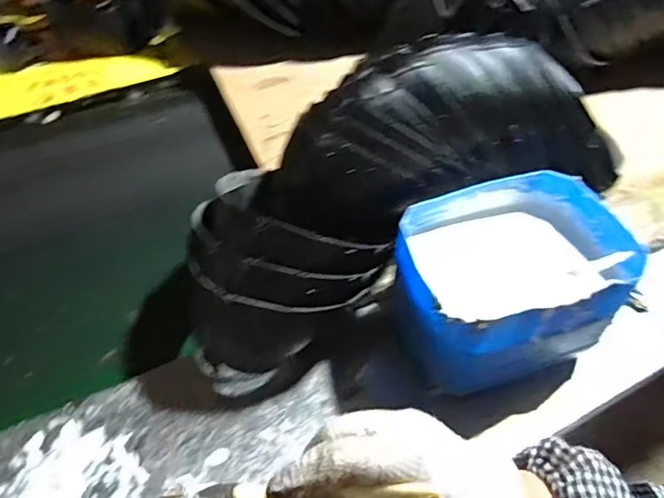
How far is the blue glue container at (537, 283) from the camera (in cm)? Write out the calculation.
Opposite edges: (402, 327), (648, 248)
Physical span ≈ 24.1 cm
Apparent span = √((648 − 402)² + (327 − 248)²) = 258 px
Focal length ≈ 530 px
Depth = focal length × physical span / apparent span = 530 × 24.1 / 258 = 49.5 cm
